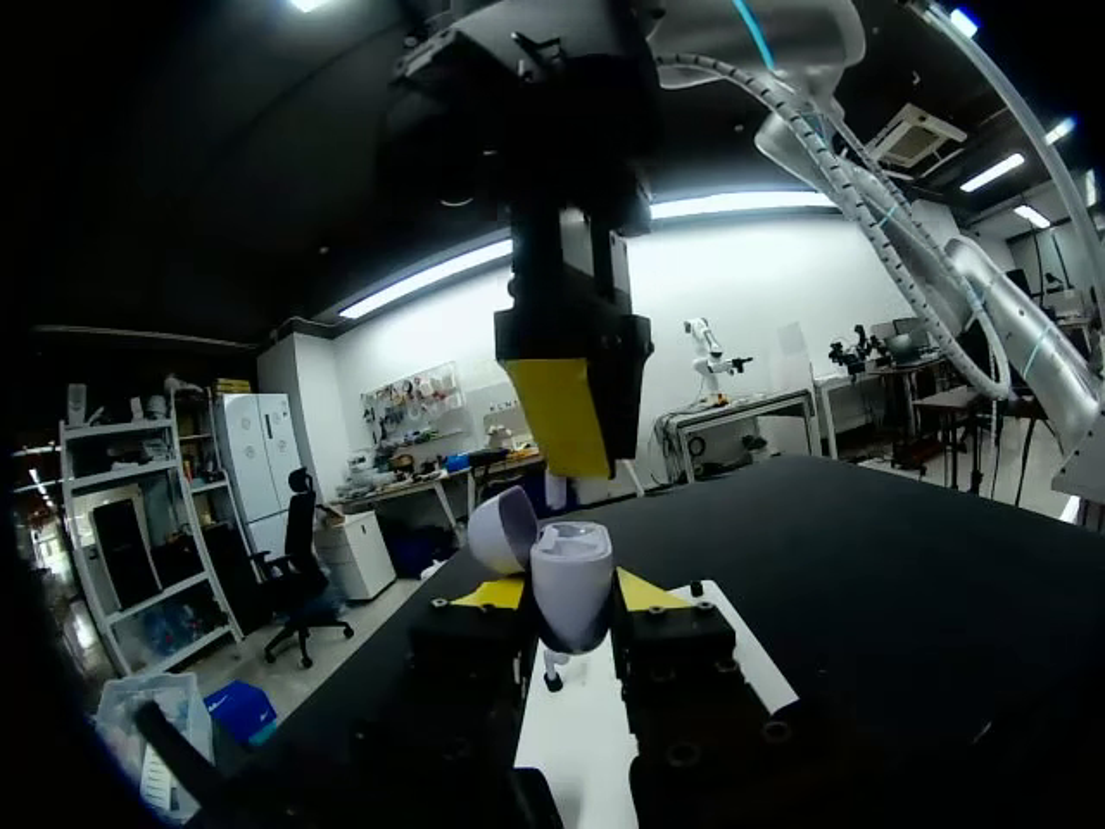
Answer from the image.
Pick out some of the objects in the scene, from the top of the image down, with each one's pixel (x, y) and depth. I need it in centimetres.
white drawer cabinet: [358, 560], 218.0 cm
black office chair: [294, 584], 156.2 cm

